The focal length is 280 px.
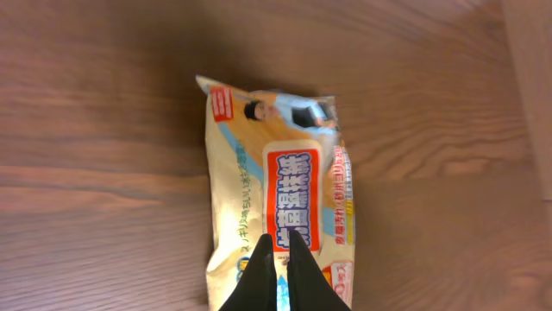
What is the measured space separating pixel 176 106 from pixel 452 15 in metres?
0.502

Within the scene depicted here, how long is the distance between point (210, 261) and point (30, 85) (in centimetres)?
18.4

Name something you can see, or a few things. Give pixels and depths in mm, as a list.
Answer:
- wipes pack (259, 147): 215 mm

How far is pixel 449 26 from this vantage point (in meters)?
0.468

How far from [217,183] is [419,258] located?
279mm

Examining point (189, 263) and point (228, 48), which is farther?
point (228, 48)

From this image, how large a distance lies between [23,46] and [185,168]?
0.141 metres

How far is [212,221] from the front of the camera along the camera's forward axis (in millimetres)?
231

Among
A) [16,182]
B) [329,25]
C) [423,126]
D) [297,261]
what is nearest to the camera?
[297,261]

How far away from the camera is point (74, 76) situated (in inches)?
8.23

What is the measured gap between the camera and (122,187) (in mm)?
212

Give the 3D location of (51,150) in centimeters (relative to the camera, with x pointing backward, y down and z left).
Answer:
(-19.5, -0.3, 15.7)

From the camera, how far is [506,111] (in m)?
0.514

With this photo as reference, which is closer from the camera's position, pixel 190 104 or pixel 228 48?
pixel 190 104

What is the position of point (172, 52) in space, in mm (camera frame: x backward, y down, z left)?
(-246, -90, 90)

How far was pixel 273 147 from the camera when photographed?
0.703 feet

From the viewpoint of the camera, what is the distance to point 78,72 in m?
0.210

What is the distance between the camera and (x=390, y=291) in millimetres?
315
